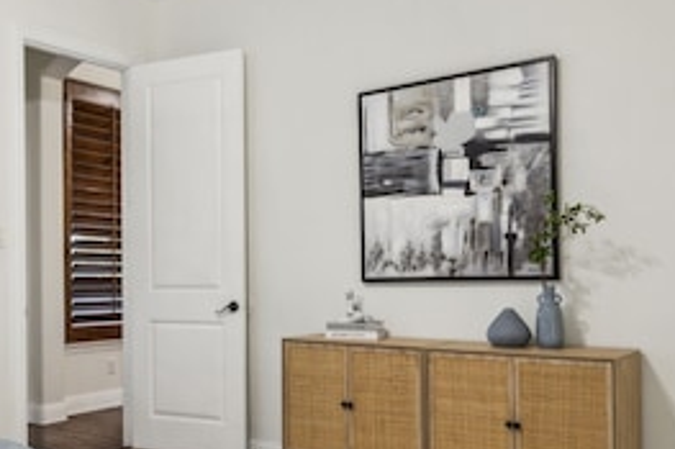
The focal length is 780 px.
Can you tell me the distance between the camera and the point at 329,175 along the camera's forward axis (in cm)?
412

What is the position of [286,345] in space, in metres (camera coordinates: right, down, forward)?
(-0.26, 0.59, 3.74)

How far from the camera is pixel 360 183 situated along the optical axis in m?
3.98

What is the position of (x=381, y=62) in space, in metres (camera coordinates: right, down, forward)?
(0.19, -0.80, 3.99)

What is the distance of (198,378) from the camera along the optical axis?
433 centimetres

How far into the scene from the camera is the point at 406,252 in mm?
3819

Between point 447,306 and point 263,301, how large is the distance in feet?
3.63

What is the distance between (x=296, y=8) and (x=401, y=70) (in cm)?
76

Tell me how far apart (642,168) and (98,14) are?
9.84 feet

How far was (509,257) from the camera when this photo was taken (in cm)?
354

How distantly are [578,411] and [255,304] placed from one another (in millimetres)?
1940

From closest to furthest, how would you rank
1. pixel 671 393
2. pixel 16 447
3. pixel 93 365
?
1. pixel 16 447
2. pixel 671 393
3. pixel 93 365

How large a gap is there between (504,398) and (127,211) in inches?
102

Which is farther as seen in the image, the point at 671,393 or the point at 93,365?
the point at 93,365

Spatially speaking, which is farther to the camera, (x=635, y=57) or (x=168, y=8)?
(x=168, y=8)

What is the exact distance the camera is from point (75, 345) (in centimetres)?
579

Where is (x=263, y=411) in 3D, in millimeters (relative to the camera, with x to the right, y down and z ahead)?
(-432, 1056, 4276)

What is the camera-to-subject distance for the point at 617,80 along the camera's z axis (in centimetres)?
338

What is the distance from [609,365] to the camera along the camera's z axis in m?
2.95

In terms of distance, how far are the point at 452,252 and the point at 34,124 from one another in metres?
3.48

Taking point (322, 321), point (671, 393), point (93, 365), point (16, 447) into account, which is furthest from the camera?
point (93, 365)

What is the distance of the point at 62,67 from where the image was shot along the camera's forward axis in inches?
223

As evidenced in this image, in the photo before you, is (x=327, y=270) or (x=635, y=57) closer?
(x=635, y=57)
